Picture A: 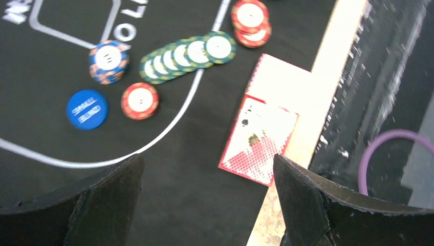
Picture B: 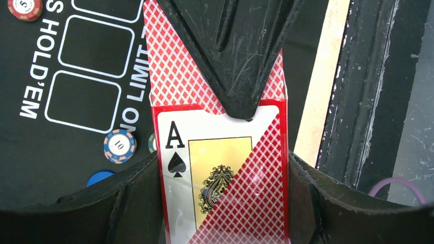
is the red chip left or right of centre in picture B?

left

